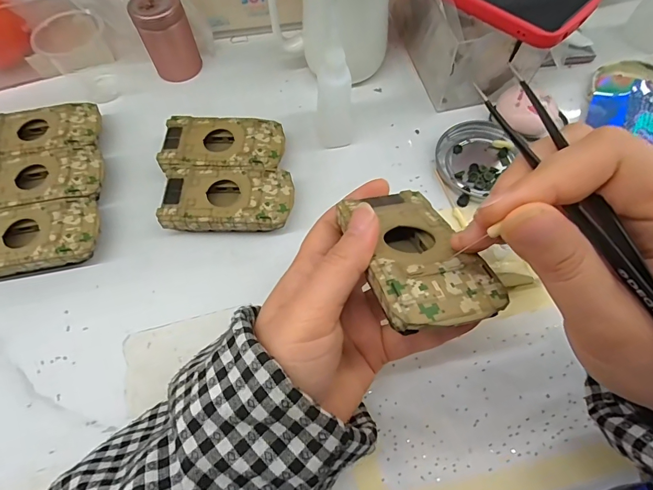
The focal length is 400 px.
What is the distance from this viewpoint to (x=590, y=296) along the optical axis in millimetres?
134

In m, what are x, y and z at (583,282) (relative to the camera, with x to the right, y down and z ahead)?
(0.087, 0.013, 0.133)

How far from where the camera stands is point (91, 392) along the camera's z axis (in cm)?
25.9

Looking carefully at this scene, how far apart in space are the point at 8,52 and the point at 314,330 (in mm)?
415

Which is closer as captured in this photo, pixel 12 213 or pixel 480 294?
pixel 480 294

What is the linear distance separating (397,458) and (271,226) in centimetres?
17.2

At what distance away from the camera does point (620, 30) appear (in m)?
0.401

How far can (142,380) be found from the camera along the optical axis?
0.858 ft

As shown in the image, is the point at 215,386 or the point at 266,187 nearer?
the point at 215,386

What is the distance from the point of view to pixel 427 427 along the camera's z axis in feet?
0.800

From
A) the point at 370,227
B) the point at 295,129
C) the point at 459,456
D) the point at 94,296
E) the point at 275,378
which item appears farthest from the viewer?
the point at 295,129

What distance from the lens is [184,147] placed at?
31.7 centimetres

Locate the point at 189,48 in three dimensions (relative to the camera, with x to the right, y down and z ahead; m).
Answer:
(-0.129, -0.185, 0.373)

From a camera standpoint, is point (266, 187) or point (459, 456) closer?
point (459, 456)

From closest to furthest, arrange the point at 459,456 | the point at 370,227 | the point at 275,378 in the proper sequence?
the point at 275,378 < the point at 370,227 < the point at 459,456

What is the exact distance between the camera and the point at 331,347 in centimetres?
17.0

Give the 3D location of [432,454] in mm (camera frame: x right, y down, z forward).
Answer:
(63, 125, 237)

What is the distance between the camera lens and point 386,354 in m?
0.205

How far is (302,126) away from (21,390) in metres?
0.286

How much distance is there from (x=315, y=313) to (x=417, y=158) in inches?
8.42

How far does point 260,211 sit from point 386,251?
0.441 feet

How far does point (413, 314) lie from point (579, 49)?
0.376 m

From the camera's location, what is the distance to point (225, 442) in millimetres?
155
